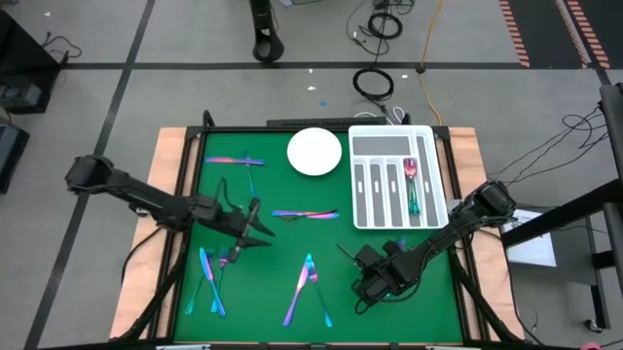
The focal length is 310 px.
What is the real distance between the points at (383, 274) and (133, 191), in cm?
63.1
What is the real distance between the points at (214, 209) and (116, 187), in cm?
22.4
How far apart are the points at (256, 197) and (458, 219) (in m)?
0.503
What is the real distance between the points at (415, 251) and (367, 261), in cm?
17.8
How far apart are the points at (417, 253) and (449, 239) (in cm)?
7.8
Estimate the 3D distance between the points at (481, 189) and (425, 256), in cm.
19.1
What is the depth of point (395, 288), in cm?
73.2
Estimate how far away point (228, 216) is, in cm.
82.2
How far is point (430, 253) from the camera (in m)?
0.683
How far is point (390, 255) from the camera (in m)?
0.893
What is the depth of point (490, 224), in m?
0.643
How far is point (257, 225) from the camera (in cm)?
83.2
